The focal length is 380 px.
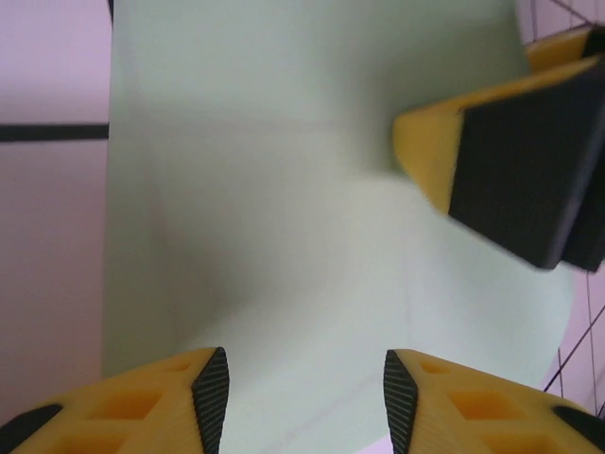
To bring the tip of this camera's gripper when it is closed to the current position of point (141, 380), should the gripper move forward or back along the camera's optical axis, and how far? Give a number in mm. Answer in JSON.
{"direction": "back", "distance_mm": 22}

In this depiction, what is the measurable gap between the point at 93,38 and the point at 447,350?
0.19m

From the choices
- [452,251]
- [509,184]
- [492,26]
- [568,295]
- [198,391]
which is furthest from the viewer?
[568,295]

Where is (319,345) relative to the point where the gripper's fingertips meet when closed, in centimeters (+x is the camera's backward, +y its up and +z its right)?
(-3.9, -0.7, 0.5)

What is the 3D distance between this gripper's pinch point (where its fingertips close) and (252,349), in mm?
27

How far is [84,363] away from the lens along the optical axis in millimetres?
85

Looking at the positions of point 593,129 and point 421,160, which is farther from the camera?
point 421,160

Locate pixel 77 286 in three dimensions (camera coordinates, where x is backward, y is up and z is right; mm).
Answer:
(-84, -13, -51)

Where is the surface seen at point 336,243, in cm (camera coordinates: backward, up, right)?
(-13.8, -0.5, 1.3)

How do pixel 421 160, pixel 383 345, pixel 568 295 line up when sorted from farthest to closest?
pixel 568 295
pixel 383 345
pixel 421 160

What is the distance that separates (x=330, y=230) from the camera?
0.14 meters

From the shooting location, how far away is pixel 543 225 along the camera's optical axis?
10.9 centimetres

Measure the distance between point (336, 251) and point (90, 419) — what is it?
0.09 metres

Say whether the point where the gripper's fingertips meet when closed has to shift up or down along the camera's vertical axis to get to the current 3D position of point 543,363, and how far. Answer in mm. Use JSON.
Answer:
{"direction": "down", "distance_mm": 68}

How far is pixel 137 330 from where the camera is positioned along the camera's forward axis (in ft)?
0.30

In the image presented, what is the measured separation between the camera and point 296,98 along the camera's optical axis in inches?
4.97

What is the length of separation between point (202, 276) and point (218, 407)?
3.4 centimetres

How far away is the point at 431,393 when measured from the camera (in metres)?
0.07

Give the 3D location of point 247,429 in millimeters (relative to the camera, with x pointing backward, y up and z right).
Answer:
(-113, -61, -16)

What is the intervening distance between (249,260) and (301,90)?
6.1 centimetres

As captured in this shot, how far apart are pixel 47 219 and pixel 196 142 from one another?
4.1cm

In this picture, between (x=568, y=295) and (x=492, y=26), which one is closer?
(x=492, y=26)

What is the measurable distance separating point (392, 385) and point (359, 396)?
0.06 meters

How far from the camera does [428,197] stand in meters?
0.13

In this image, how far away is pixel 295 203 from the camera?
0.13 metres

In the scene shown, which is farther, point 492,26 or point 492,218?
point 492,26

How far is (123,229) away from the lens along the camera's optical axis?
0.09 metres
